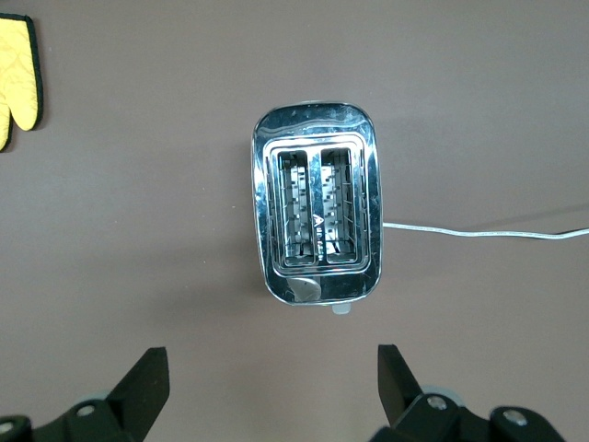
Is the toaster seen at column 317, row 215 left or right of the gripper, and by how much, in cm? 3.9 to the right
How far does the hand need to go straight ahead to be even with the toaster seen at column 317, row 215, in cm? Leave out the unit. 27.8
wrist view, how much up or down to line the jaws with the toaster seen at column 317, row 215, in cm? 3.6 up
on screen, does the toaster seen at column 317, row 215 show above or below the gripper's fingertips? above
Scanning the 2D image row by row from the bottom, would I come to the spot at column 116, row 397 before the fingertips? yes
